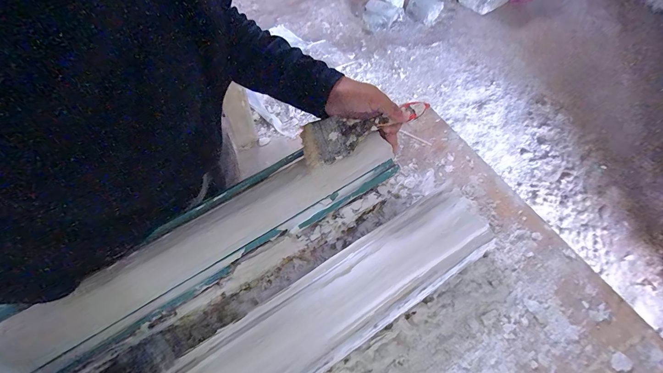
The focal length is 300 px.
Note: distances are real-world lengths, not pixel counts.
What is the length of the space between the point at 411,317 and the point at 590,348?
0.23 metres

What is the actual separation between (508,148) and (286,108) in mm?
1159

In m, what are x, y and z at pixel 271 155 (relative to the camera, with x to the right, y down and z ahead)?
(-0.296, -0.154, 1.472)

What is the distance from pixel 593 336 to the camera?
1.250 ft

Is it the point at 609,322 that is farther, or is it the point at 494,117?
the point at 494,117

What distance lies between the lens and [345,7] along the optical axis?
2030mm

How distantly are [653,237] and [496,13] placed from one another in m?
1.55

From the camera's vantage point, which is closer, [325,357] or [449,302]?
[325,357]

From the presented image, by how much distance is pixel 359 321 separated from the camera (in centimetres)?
34.3

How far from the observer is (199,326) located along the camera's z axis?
386 millimetres

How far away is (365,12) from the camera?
1983 millimetres

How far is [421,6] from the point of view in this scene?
2.00 meters

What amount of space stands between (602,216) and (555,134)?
0.46 metres

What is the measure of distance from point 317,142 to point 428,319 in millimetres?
267

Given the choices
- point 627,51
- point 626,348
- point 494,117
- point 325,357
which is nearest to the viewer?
point 325,357

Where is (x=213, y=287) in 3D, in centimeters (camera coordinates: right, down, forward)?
(-14.2, 12.3, 36.2)

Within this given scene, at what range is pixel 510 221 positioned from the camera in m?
0.45

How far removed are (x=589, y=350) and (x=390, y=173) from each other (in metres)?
0.33

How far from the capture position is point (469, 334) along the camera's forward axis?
37.9 cm

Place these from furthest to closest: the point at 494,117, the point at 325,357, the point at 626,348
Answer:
1. the point at 494,117
2. the point at 626,348
3. the point at 325,357

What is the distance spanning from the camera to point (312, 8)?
2080 mm

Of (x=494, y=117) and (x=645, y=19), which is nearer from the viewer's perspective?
(x=494, y=117)

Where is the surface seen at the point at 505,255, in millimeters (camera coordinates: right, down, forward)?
(244, 97, 419)
